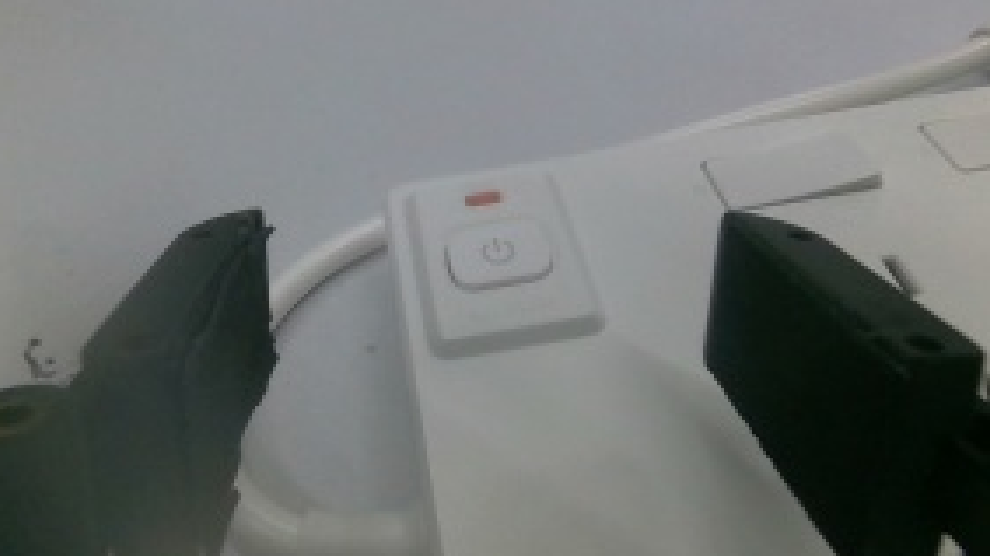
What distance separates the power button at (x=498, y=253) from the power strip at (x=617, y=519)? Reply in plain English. About 4.9 centimetres apart.
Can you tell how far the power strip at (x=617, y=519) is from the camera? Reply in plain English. It's 10.2 centimetres away.
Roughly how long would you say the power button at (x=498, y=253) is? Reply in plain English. My estimate is 1.8 centimetres.
